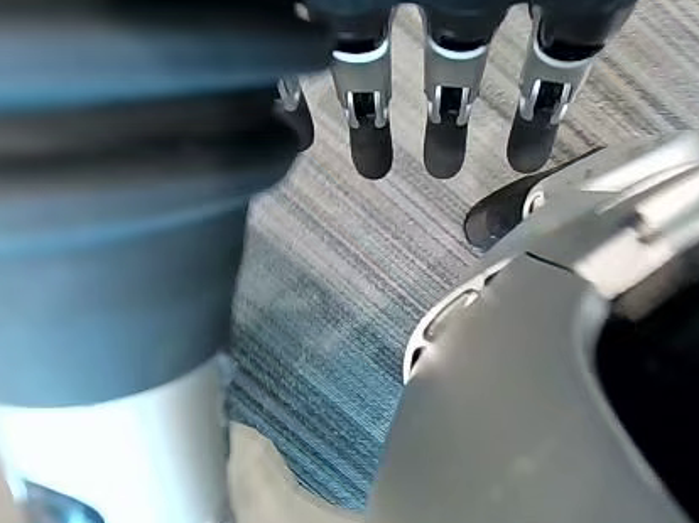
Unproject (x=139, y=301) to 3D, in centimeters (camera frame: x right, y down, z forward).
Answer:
(-2.5, 0.5, 6.4)

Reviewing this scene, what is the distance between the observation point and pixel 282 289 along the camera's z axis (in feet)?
1.940

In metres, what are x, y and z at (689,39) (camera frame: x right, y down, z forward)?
(0.356, -0.233, 0.509)

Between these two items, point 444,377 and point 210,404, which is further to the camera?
point 444,377

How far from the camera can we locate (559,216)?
203mm

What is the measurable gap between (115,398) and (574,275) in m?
0.123

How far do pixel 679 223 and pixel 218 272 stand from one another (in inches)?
5.95

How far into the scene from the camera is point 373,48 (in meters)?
0.134

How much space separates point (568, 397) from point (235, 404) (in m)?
0.547

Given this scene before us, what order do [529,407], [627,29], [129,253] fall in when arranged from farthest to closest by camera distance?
[627,29] → [529,407] → [129,253]

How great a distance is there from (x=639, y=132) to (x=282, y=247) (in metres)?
0.407

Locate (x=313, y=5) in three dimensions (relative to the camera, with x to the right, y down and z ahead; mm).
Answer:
(-5, -40, 83)

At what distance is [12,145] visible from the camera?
53 mm

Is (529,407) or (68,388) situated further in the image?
(529,407)

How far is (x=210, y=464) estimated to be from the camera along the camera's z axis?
8.2cm

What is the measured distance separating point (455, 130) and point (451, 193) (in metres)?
0.376

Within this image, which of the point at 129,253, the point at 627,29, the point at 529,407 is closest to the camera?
the point at 129,253

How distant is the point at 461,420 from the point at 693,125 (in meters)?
0.551

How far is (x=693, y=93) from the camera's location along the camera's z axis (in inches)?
20.06

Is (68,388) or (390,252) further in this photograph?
(390,252)

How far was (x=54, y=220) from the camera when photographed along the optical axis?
0.056 m

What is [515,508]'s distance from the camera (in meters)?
0.088

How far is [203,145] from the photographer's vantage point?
58mm
